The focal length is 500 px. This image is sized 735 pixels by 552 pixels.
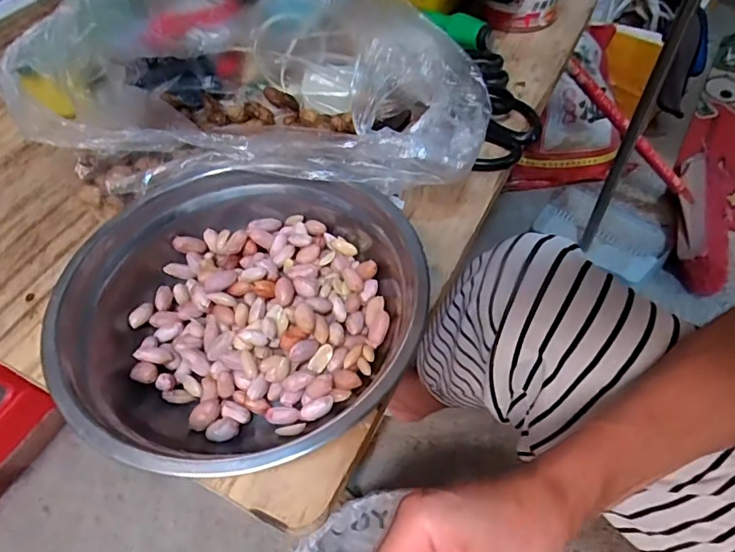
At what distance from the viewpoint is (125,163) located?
1.194 ft

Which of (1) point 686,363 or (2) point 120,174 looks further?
(2) point 120,174

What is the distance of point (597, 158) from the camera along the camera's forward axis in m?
1.175

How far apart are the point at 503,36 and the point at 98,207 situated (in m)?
0.442

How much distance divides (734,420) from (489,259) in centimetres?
18.6

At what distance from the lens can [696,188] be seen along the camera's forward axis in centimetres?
105.5

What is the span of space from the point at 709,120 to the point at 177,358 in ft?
5.212

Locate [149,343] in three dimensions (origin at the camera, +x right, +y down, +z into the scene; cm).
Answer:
(-13.2, 4.1, 30.3)

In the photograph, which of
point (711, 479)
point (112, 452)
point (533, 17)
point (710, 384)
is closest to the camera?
point (112, 452)

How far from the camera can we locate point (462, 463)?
806 mm

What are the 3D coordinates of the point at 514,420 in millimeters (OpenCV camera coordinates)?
(129, 126, 439)

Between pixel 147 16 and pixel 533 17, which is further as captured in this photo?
pixel 533 17

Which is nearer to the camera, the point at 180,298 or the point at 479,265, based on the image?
the point at 180,298

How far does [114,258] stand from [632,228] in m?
1.058

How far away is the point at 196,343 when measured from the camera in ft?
1.009

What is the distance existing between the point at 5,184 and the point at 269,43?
0.261 m

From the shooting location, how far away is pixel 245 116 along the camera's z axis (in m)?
0.454

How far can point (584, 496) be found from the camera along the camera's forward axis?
0.810 ft

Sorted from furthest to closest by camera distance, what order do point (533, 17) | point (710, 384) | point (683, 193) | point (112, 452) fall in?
point (683, 193) → point (533, 17) → point (710, 384) → point (112, 452)

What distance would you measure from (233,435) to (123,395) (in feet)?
0.216

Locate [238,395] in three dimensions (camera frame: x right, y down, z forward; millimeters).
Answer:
(-74, 69, 288)

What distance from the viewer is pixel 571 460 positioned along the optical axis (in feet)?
0.852

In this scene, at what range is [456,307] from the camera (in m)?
0.441
